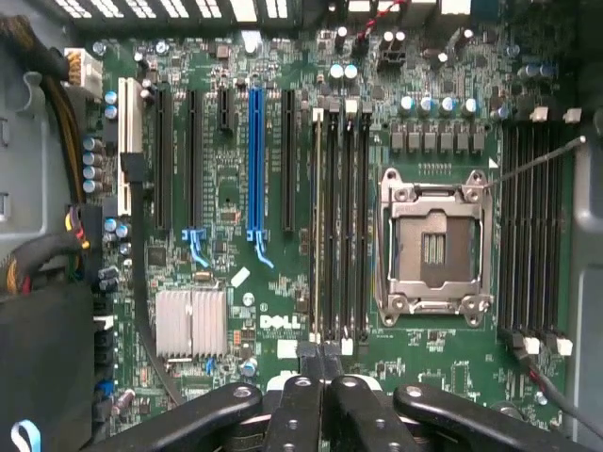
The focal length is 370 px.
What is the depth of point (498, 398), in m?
0.246
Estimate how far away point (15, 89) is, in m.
0.195
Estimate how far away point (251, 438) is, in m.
0.095
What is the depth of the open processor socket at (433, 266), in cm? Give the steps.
True span ~ 8.4 cm
Opposite edges: (432, 314), (435, 184)
Apparent span = sqrt((435 - 432)**2 + (314 - 184)**2) = 130 px
Distance = focal length * true span / apparent span = 370 * 8.4 / 130 = 23.9 cm
